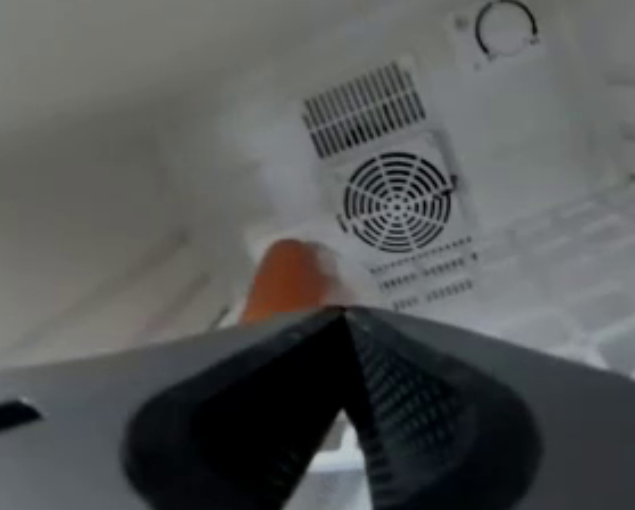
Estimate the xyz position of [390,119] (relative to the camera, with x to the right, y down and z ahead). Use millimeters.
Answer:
(51, -92, 222)

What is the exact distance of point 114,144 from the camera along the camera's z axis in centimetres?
23.4

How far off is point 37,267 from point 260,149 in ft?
0.549

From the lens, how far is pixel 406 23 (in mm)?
189

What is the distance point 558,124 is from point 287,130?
0.199m

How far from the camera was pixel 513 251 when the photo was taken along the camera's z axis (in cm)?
21.1

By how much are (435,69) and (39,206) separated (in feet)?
0.869

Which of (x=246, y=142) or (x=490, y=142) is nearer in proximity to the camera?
(x=490, y=142)

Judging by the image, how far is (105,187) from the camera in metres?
0.222

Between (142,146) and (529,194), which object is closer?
(529,194)

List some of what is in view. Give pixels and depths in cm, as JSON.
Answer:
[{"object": "round fan grille", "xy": [399, 203], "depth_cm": 24.1}]

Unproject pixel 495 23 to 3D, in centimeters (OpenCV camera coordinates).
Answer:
(12.1, -14.7, 17.4)

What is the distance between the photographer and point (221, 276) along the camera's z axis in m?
0.312

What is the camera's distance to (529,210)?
0.747 feet

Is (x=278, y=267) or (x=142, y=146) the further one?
(x=142, y=146)

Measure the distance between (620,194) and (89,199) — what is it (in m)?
0.361

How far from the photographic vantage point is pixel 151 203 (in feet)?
0.854

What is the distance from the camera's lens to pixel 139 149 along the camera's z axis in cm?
25.6
